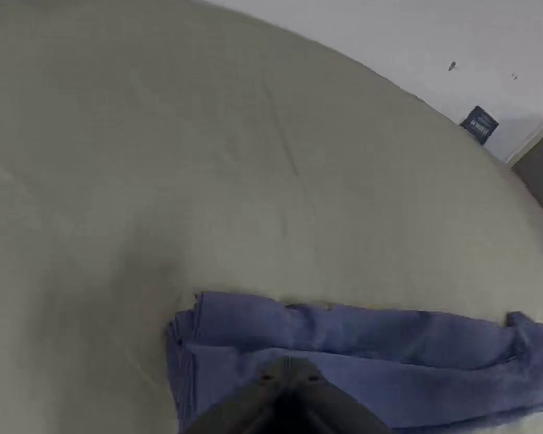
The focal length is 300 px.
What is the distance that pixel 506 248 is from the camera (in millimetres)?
503

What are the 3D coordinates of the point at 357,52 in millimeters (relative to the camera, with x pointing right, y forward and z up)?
(289, 909, 583)

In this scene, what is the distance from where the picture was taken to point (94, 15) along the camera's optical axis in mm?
435

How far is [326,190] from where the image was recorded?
1.121ft

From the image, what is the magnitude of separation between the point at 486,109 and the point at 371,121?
0.879 meters

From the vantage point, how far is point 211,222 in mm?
251

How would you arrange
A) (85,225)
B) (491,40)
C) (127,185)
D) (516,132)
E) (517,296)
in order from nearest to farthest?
(85,225) → (127,185) → (517,296) → (491,40) → (516,132)

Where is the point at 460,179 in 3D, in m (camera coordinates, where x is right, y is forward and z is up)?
(0.434, 0.590, 0.094)

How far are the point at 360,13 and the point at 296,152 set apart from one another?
78.6cm

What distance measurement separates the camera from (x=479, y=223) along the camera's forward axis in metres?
0.498

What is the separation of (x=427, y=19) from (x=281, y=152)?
0.905m

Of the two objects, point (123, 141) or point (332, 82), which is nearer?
point (123, 141)

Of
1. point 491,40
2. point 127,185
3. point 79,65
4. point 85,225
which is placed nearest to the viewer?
point 85,225

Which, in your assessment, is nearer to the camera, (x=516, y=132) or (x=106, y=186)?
(x=106, y=186)

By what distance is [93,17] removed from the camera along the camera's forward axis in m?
0.429

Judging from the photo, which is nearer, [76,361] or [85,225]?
[76,361]

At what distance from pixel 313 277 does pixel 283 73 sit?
42.6cm

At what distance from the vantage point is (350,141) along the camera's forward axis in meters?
0.448

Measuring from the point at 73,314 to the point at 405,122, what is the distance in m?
0.734

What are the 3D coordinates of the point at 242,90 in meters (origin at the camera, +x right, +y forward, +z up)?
(-0.044, 0.414, 0.187)

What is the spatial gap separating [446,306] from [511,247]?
39.6 centimetres

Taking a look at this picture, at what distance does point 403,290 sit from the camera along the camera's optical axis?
294 millimetres

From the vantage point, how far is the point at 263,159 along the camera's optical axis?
0.330 metres
